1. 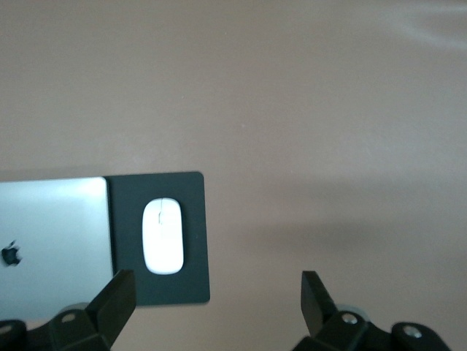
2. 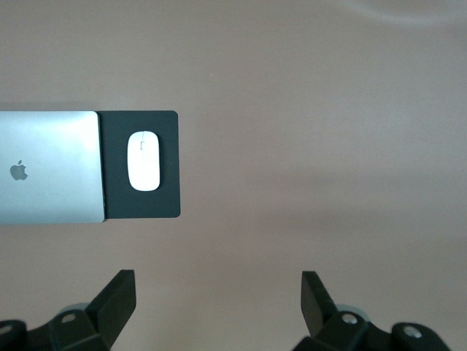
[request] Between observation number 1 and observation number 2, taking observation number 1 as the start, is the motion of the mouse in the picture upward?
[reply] yes
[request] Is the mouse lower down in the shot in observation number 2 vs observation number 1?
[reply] no
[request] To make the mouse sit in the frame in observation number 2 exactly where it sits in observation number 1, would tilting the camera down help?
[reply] no
